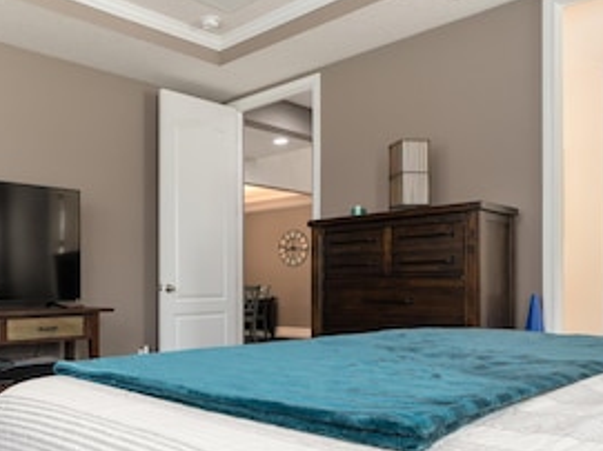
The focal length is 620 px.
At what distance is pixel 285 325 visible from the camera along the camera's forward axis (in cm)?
1056

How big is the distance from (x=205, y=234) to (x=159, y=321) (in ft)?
2.49

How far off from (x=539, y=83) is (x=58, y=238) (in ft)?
9.01

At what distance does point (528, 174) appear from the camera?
11.8ft

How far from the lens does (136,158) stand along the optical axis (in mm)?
4407

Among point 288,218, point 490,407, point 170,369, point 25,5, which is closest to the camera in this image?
point 490,407

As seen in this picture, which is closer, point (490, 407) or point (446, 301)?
point (490, 407)

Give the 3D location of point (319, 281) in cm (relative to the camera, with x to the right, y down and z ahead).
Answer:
(8, 33, 367)

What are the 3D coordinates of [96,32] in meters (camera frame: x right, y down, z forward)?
(-1.23, -1.14, 3.65)

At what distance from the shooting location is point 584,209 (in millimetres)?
4743

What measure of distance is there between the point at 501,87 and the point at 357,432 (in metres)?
3.32

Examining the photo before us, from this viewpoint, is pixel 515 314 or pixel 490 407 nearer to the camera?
pixel 490 407

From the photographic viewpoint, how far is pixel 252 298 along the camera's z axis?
376 inches

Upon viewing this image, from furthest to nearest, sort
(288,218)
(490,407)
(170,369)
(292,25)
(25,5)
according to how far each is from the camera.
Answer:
(288,218) → (292,25) → (25,5) → (170,369) → (490,407)

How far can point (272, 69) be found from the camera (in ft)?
15.0

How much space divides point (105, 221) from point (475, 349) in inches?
125

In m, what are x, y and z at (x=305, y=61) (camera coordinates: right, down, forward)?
(-0.02, -1.08, 4.40)

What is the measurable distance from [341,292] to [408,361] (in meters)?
2.28

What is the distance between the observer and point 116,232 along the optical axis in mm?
4203

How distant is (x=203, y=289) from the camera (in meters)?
4.56

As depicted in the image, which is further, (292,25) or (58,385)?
(292,25)

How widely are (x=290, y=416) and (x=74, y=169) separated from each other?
11.8 ft

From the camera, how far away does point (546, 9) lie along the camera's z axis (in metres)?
3.64
